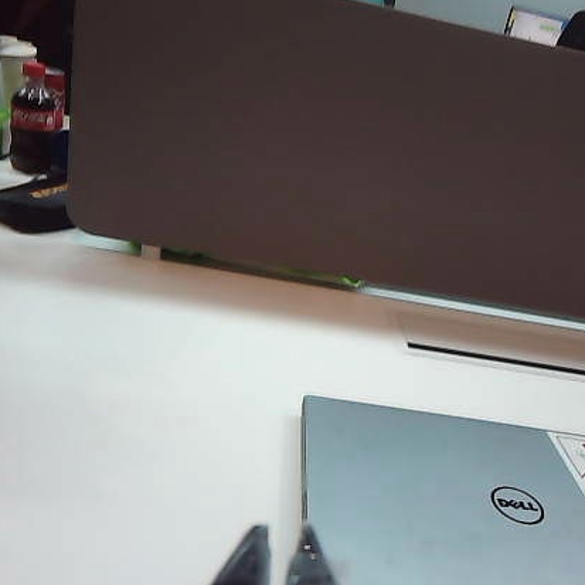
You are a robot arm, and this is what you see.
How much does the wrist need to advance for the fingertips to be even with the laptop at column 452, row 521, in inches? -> about 10.2 in
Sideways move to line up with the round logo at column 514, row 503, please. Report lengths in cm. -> right 13.5 cm
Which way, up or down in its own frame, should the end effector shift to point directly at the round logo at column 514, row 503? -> down
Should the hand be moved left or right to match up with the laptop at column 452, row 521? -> right
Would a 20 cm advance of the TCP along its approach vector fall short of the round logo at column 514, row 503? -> yes
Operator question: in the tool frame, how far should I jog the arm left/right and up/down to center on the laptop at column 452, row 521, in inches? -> right 3.2 in / down 11.2 in
